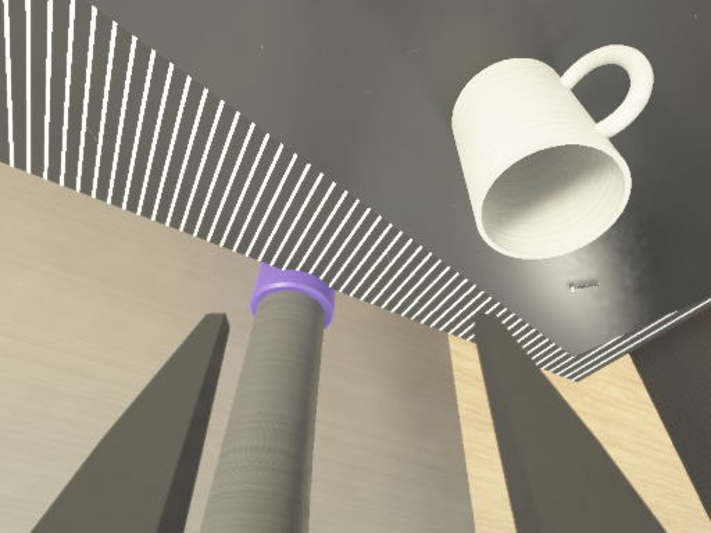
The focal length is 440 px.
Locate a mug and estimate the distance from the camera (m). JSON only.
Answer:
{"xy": [550, 181], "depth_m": 0.309}

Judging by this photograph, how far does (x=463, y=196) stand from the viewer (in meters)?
0.376

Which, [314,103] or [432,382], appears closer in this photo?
[314,103]

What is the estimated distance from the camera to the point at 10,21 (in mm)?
293

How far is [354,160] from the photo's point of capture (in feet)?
1.167

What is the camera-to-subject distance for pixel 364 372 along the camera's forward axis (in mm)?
743

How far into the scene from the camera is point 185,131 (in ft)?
1.130

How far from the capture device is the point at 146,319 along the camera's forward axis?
0.616 metres

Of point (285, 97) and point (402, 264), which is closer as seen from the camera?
point (285, 97)

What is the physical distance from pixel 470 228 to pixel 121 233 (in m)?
0.554

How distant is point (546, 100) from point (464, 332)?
12.37 inches

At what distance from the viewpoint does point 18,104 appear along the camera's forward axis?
33.4 centimetres

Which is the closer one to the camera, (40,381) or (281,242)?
(281,242)

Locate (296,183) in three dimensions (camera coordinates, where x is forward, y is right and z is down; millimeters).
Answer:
(375, -51, -71)

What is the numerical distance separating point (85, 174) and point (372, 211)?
0.251 meters

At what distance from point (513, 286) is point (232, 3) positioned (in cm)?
35.3

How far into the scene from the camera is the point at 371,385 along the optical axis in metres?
0.734

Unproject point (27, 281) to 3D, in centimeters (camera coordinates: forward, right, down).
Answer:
(57.1, -43.1, 1.9)
